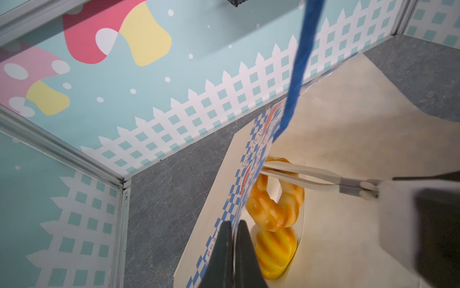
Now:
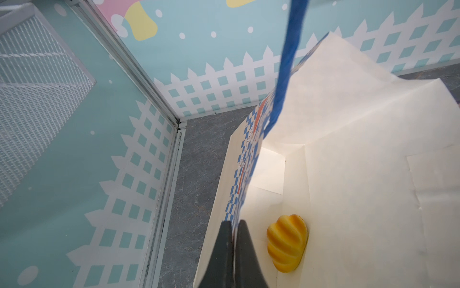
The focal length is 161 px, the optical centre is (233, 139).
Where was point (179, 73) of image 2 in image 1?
[108, 133]
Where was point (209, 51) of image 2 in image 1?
[134, 106]
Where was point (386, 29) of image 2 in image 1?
[277, 55]
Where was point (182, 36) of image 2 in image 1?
[100, 100]
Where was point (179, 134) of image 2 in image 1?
[125, 194]
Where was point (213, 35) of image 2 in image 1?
[133, 92]
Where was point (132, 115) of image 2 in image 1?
[56, 195]
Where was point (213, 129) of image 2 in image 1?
[160, 177]
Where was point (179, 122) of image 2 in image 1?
[123, 182]
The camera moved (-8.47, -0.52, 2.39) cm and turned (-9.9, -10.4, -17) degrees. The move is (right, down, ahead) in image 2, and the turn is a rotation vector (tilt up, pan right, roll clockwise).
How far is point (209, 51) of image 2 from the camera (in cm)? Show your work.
In image 1: (134, 106)
Lens distortion: small, but non-square pixels can throw off triangulation
Estimated depth ≈ 45.0 cm
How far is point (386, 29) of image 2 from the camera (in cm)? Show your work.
In image 1: (277, 55)
Lens distortion: small, but non-square pixels can throw off triangulation
Estimated depth ≈ 41.4 cm
